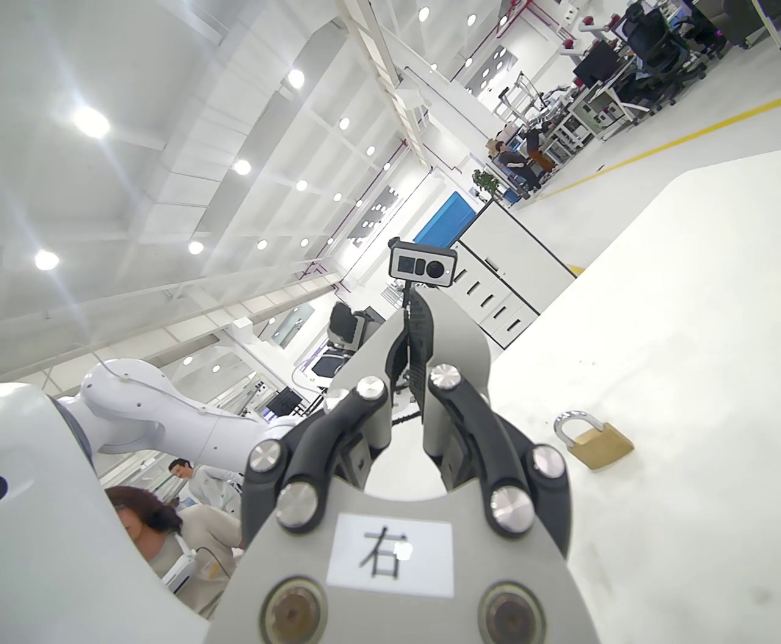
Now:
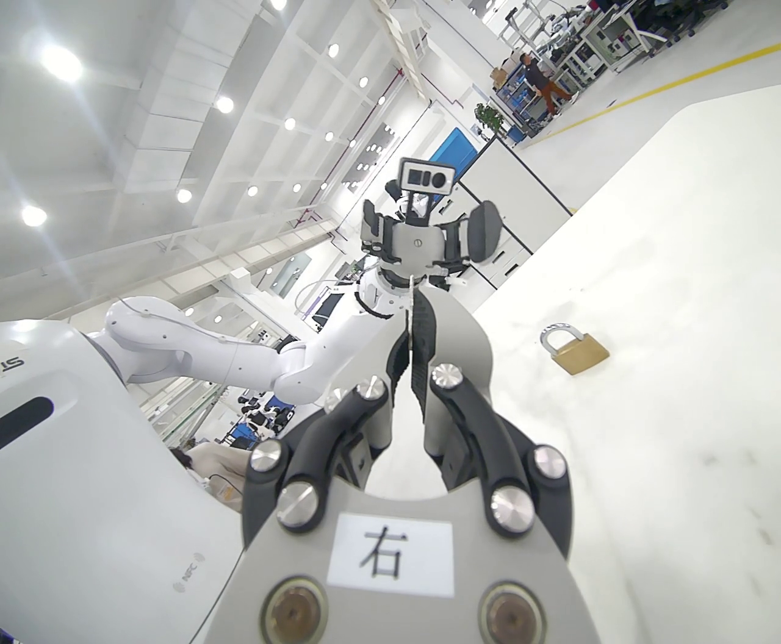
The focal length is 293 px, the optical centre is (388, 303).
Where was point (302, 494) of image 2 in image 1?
on the gripper
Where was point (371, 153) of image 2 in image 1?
[376, 212]
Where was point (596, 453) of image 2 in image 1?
[627, 574]
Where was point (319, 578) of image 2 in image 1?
on the gripper
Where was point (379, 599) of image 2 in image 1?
on the gripper
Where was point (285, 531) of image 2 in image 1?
on the gripper
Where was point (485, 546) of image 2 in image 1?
on the gripper
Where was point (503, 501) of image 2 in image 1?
on the gripper
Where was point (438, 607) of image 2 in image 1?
on the gripper
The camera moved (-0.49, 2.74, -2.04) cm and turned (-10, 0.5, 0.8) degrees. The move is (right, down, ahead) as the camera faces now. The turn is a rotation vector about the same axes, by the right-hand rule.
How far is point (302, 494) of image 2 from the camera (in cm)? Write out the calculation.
Same point in image 1: it moves with the camera, so can't triangulate
Depth by eye ≈ 6.9 cm
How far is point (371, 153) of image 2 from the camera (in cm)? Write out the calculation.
Same point in image 1: (376, 212)
Lens distortion: small
With the camera's turn undone = (376, 212) rotated by (10, -0.5, -0.8) degrees = (371, 152)
Shift in y = 152 - 153 = -1 px, too small to triangulate
Depth by eye ≈ 650.7 cm
